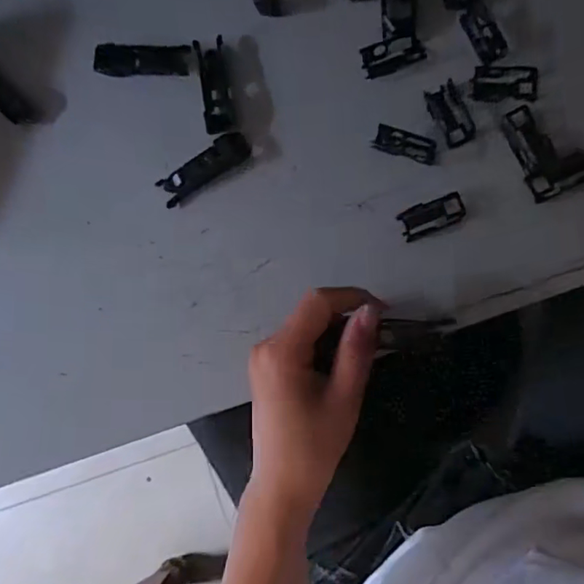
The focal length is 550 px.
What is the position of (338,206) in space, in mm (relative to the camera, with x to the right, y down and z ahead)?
(31, -57, 361)

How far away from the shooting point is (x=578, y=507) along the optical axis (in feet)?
1.104

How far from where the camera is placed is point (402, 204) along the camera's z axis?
0.355 m

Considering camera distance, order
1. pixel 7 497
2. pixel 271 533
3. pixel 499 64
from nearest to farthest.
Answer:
pixel 271 533 → pixel 499 64 → pixel 7 497

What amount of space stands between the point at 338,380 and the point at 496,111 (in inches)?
7.86

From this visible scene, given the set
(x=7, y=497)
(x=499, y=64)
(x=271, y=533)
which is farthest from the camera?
(x=7, y=497)

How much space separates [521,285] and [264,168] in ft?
0.601

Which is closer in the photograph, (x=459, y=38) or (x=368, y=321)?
(x=368, y=321)

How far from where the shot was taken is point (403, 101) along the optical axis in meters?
0.353

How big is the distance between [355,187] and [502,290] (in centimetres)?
11.6

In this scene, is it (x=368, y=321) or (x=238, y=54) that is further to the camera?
(x=238, y=54)

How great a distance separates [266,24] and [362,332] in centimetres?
22.4

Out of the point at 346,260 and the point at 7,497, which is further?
the point at 7,497

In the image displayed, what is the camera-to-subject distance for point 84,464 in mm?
987

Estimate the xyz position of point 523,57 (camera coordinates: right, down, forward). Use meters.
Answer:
(0.145, -0.147, 0.341)

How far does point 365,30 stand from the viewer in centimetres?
35.6

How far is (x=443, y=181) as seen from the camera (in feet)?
1.151

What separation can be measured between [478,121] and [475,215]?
5.9 cm

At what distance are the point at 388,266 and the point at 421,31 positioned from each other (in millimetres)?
153

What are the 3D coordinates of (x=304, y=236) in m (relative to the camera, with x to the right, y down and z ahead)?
(0.008, -0.037, 0.365)

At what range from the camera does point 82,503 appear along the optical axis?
1003 mm

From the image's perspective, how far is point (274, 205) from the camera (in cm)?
36.6

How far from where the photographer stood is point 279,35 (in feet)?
1.202
